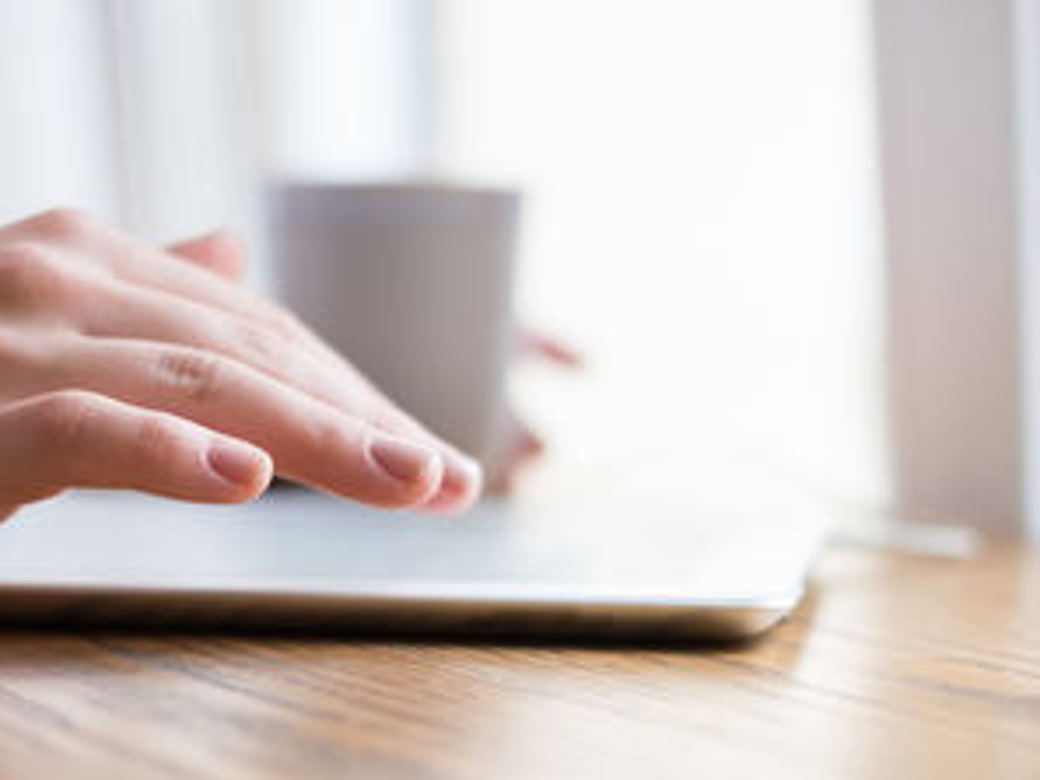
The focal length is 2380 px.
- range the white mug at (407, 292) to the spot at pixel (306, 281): 3.7 cm
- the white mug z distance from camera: 80.6 cm
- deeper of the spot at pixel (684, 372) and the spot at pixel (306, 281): the spot at pixel (684, 372)
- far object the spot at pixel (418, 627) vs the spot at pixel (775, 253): the spot at pixel (775, 253)
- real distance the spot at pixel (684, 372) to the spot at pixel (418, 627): 48.3 cm
